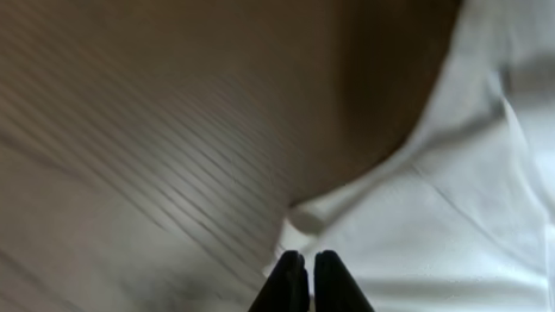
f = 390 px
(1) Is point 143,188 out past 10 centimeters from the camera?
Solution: yes
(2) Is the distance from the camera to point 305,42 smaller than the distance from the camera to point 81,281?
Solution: yes
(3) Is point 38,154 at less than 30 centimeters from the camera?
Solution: yes
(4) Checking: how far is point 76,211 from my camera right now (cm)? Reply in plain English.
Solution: I'd estimate 22.8 centimeters.
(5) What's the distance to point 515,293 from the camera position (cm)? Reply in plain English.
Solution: Looks like 22.0 centimeters.
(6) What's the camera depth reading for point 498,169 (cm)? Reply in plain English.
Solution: Roughly 20.0 centimeters.
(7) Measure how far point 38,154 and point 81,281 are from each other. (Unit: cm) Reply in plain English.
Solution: My estimate is 7.7 centimeters.
